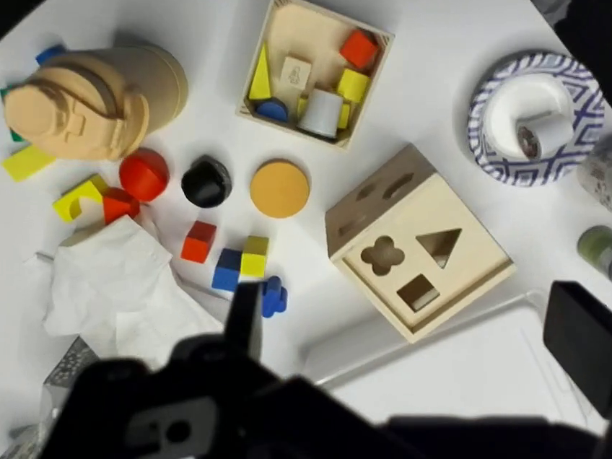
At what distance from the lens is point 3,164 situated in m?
0.630

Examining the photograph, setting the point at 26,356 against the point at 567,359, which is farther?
the point at 26,356

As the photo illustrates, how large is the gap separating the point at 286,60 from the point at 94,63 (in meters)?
0.231

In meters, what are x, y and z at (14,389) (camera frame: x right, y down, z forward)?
(-0.430, 0.236, 0.773)

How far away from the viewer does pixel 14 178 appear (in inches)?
25.05

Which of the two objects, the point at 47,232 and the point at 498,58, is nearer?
the point at 498,58

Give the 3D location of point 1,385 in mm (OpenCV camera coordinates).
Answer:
(-448, 230, 772)

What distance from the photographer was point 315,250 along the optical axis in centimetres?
69.6

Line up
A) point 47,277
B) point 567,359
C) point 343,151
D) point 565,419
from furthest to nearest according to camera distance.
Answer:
point 47,277 → point 565,419 → point 343,151 → point 567,359

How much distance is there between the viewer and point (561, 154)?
625mm

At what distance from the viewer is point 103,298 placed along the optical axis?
63.7 cm

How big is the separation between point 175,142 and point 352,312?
32.4cm

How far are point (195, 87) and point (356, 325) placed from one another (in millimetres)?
375

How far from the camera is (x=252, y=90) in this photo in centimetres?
61.2

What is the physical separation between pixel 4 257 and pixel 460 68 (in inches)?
24.61

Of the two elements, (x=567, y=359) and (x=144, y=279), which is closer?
(x=567, y=359)

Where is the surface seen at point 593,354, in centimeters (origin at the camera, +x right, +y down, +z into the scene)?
(7.3, 3.2, 13.5)

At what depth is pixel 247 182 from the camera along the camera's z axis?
0.666 m

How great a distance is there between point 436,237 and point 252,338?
0.459 metres

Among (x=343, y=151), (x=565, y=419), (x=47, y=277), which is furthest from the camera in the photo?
(x=47, y=277)

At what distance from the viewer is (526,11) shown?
0.601 meters

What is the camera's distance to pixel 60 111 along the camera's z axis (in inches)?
15.13

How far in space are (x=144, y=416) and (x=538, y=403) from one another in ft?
2.128
